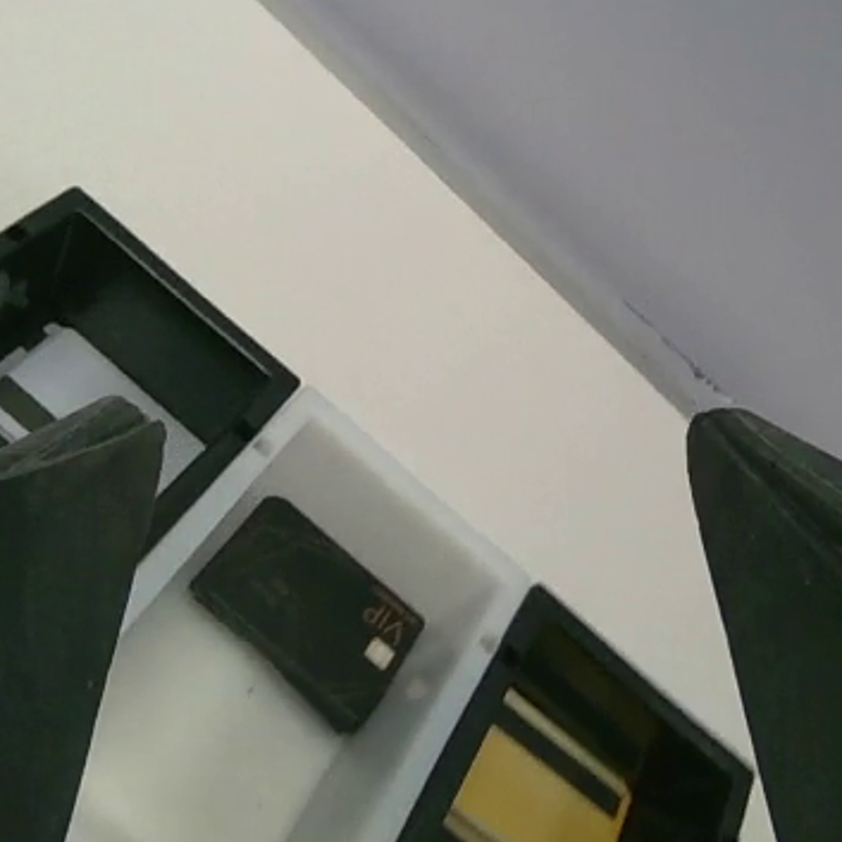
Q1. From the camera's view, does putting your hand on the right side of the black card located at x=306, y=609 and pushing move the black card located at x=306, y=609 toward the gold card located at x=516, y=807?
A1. no

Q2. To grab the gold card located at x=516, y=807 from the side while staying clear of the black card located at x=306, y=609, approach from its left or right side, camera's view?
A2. right

